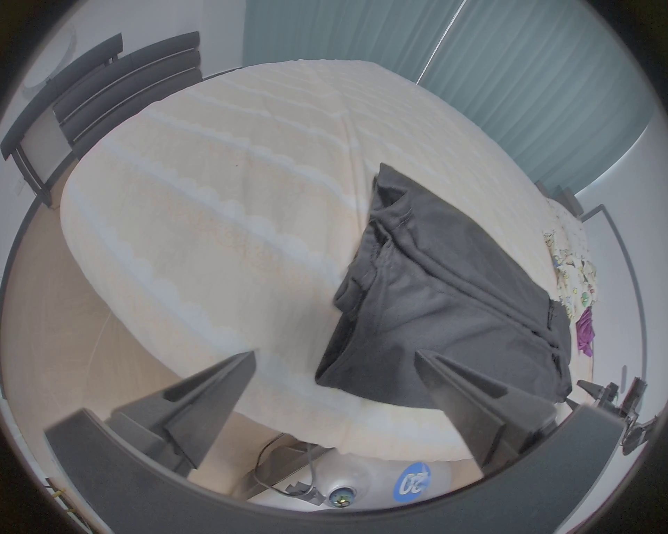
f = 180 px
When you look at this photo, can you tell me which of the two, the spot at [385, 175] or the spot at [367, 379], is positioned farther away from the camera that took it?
Of the spot at [385, 175] and the spot at [367, 379], the more remote from the camera is the spot at [385, 175].

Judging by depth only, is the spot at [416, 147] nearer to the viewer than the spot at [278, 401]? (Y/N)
N.

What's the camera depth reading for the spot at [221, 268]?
The scene depth at the spot at [221, 268] is 11.0 centimeters.

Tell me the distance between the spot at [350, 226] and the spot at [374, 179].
Straight-line distance, the spot at [350, 226] to the spot at [374, 179]: 7.8 centimeters.

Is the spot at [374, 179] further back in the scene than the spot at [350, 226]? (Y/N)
Y.

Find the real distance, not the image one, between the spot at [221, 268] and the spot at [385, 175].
The real-world distance between the spot at [221, 268] and the spot at [385, 175] is approximately 17.4 centimeters.

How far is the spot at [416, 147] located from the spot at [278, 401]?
The actual distance between the spot at [416, 147] and the spot at [278, 401] is close to 36.6 centimeters.

